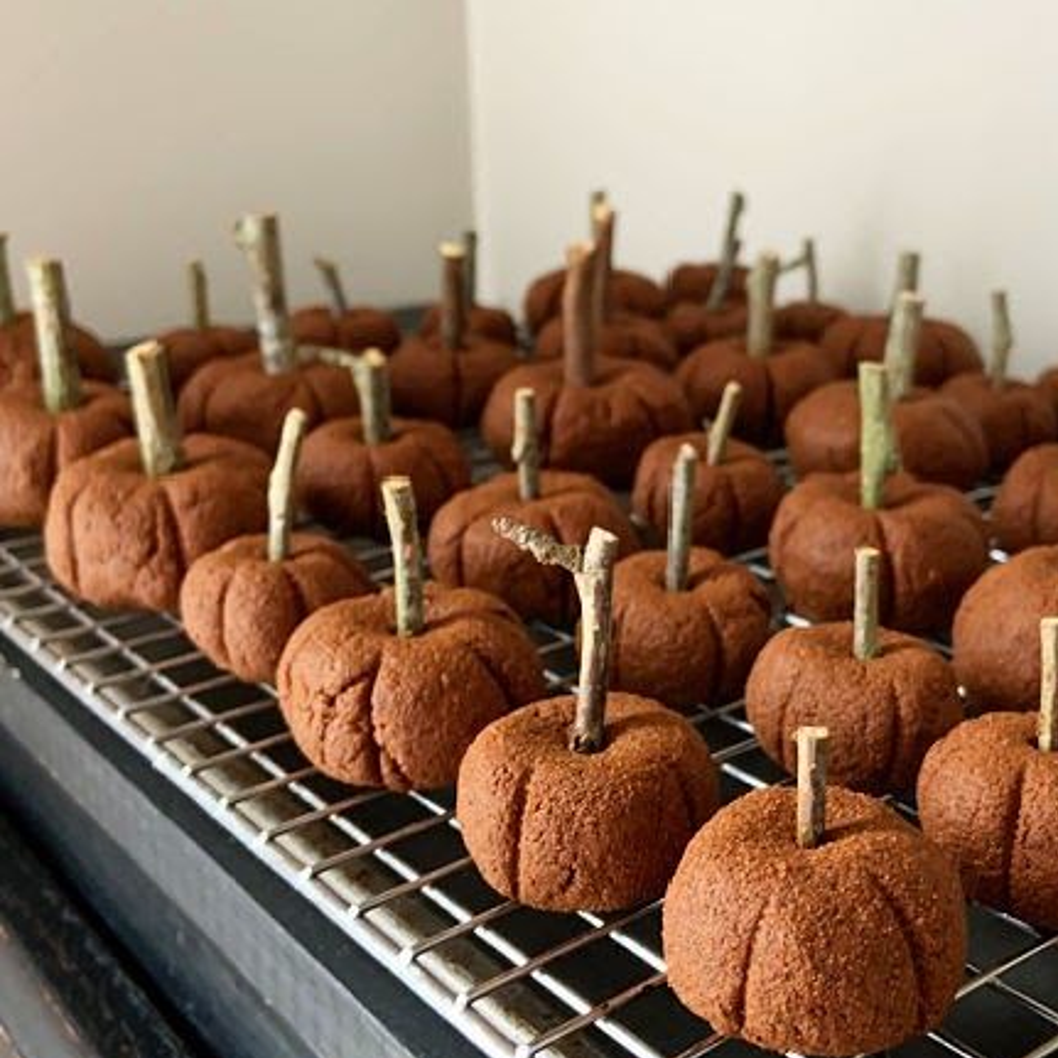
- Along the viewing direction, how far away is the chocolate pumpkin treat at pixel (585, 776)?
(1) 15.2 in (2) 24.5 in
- 1
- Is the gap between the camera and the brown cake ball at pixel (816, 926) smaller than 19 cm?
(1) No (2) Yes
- 1
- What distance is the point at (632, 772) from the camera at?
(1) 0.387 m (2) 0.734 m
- 1
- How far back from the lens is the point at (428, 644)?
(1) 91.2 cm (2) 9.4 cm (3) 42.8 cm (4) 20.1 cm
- 3
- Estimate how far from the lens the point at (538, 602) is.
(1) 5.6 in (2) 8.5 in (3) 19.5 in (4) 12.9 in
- 3
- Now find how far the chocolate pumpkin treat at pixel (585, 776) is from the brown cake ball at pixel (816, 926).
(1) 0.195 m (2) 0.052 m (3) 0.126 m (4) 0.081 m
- 2
